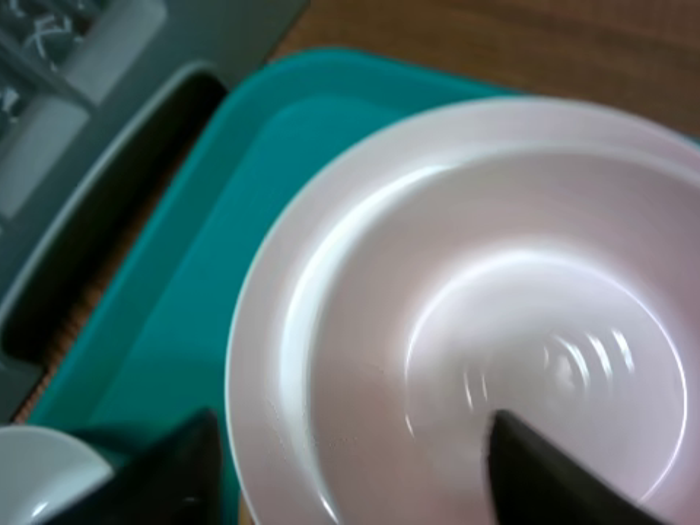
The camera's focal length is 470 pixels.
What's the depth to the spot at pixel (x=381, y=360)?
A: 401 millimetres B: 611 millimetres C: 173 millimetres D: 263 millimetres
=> C
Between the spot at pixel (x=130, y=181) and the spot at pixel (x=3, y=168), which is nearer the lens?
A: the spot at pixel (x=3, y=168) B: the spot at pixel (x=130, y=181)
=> A
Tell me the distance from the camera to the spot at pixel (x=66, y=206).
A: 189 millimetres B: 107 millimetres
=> A
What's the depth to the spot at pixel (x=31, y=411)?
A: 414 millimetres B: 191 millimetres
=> B
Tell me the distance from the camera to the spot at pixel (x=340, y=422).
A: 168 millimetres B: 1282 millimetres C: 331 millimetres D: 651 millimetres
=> A
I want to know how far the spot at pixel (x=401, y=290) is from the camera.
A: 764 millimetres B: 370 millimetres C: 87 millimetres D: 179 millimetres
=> D
